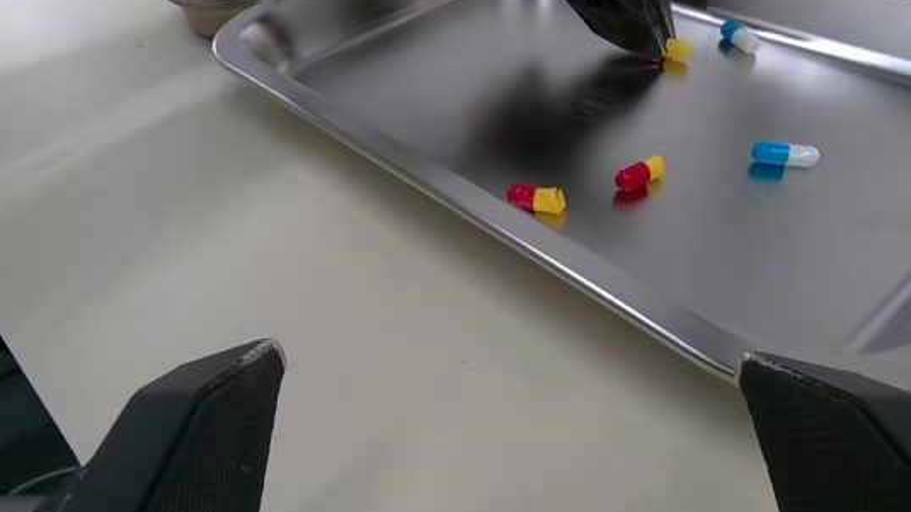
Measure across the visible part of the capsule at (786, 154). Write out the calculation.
Actual span ≈ 2.1 cm
Edge pixels: (751, 150), (817, 158)
Span in pixels = √((817 - 751)² + (158 - 150)²) = 66 px
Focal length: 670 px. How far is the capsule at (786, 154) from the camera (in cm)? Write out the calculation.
Distance = focal length × actual span / span in pixels = 670 × 2.1 / 66 = 21.3 cm
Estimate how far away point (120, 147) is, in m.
0.289
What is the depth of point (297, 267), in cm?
21.7
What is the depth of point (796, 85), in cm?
25.6
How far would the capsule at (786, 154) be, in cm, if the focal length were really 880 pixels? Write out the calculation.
Distance = focal length × actual span / span in pixels = 880 × 2.1 / 66 = 28.0 cm
